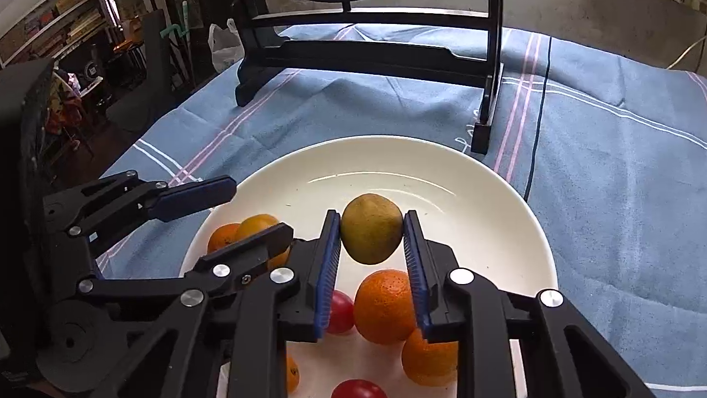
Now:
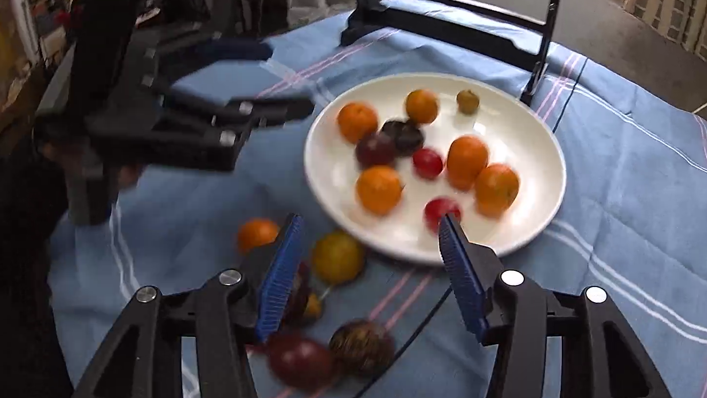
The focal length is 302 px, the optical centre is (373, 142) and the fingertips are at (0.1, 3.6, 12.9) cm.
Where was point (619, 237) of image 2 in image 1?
[640, 323]
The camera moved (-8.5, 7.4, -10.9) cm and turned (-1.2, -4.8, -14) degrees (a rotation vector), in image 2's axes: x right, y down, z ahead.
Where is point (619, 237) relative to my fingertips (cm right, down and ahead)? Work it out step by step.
Same point in image 1: (640, 323)
Lens distortion: too large to triangulate
Estimated depth ≈ 21.6 cm
Right of the camera ≈ 24.8 cm
Down from the camera ≈ 9.6 cm
Offset = (right, down, depth) - fingertips = (24.8, 9.6, 21.6) - (0.1, 3.6, 12.9) = (24.7, 6.0, 8.7) cm
Between the fingers? no
